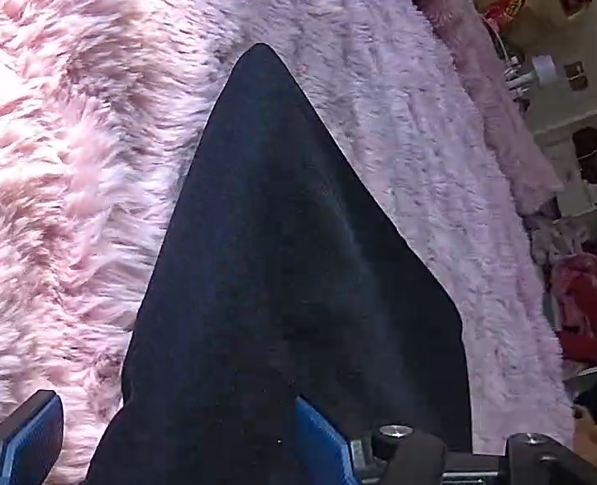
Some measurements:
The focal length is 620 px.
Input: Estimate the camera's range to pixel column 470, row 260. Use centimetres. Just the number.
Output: 57.8
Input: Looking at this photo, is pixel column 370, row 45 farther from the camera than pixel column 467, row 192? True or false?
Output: False
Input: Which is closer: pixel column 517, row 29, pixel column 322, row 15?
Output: pixel column 322, row 15
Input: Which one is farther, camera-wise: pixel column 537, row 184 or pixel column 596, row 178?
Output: pixel column 596, row 178
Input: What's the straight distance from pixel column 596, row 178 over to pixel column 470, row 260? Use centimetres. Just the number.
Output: 245.0
